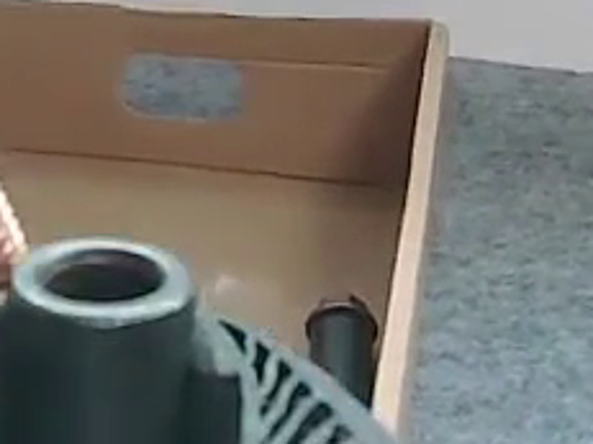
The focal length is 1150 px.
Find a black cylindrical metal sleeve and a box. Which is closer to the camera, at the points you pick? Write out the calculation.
Black cylindrical metal sleeve: at (98, 319), depth ~ 10.2 cm
Box: at (263, 147), depth ~ 40.0 cm
Comparison: 10.2 < 40.0
Closer to the camera: black cylindrical metal sleeve
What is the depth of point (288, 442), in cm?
10.0
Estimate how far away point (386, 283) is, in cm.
35.0
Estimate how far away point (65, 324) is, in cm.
10.2
